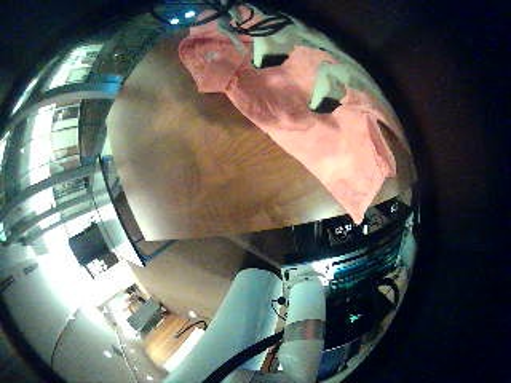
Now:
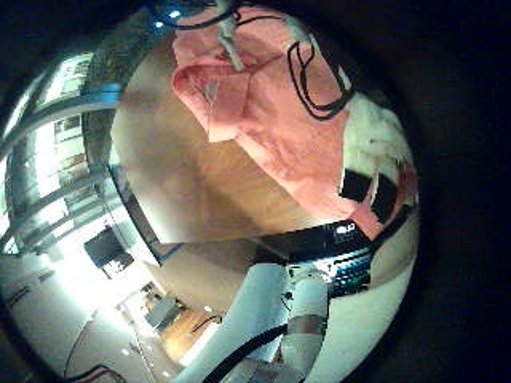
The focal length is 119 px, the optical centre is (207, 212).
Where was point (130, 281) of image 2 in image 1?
[113, 282]
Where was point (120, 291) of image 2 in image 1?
[103, 291]
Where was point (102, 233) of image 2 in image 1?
[88, 230]
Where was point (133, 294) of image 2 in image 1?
[116, 295]
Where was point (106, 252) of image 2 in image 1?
[90, 250]
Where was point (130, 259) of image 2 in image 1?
[114, 259]
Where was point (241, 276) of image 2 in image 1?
[228, 282]
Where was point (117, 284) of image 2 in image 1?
[100, 284]
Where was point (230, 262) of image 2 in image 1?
[217, 267]
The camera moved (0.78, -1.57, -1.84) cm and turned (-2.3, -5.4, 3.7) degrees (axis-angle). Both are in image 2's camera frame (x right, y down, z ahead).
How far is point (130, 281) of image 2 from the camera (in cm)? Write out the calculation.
In image 1: (113, 282)
Lens distortion: too large to triangulate
Estimated depth ≈ 501.3 cm
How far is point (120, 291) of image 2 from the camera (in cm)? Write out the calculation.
In image 1: (103, 291)
Lens distortion: too large to triangulate
Estimated depth ≈ 444.9 cm
